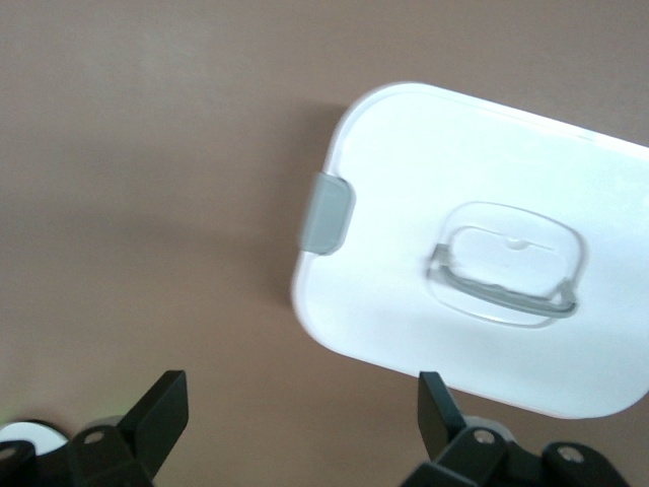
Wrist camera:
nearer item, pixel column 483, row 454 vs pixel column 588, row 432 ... pixel column 483, row 454
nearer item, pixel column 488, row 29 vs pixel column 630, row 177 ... pixel column 630, row 177
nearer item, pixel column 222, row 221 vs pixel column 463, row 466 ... pixel column 463, row 466
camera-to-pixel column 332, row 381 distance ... 536 millimetres
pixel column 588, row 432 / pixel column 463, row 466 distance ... 506 millimetres
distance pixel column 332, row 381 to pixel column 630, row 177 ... 404 millimetres
